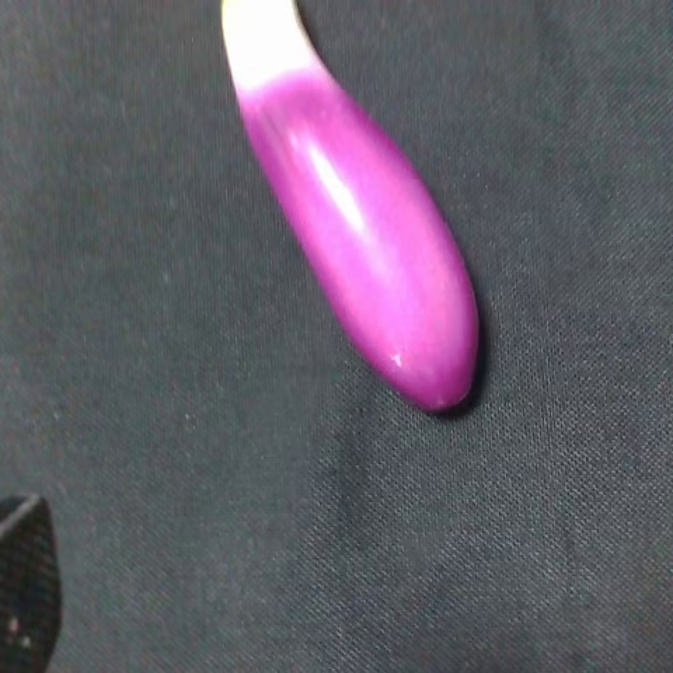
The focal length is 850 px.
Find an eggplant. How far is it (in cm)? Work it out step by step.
Location: (359, 239)
Edge pixels: (292, 227), (410, 165)
Size in pixels = √((410 - 292)² + (227 - 165)²) = 133 px
Physical size ≈ 4.8 cm
Distance = focal length · physical size / size in pixels = 850 · 4.8 / 133 = 30.7 cm
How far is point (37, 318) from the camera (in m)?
0.33
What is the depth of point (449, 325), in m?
0.29
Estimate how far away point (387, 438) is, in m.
0.31
